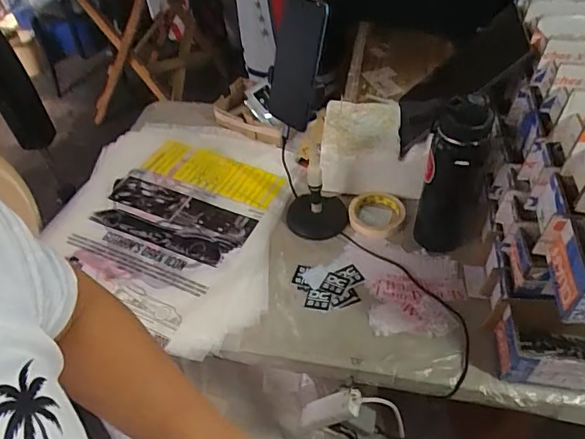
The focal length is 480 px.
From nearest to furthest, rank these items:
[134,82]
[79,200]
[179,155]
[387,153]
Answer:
[387,153]
[79,200]
[179,155]
[134,82]

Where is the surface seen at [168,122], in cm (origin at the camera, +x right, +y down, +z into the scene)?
(-28.4, -22.2, 110.4)

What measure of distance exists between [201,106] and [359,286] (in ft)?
2.013

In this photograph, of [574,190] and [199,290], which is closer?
[574,190]

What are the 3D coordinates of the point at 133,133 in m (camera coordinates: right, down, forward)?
(-0.359, -0.194, 1.090)

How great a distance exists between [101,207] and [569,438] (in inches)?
52.94

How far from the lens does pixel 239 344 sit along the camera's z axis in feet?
2.306

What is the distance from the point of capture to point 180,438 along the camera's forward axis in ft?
1.311

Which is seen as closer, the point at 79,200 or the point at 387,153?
the point at 387,153

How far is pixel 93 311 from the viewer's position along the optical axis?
16.38 inches

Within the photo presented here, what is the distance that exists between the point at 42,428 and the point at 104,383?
0.178 m

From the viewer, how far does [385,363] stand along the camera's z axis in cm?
68.5

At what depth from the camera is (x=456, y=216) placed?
88.0cm

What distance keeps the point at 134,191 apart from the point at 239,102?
0.312 meters

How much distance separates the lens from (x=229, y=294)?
762mm

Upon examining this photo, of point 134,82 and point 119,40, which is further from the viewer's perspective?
point 134,82

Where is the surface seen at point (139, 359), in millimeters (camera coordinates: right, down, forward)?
(-130, 119, 411)

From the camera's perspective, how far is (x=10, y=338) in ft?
0.787

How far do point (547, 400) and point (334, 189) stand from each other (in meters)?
0.486

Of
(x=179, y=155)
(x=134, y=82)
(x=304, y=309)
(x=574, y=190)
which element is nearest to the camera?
(x=574, y=190)

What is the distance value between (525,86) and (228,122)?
0.601 meters

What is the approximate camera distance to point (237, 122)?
1047 mm

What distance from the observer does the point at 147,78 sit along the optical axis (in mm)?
2454
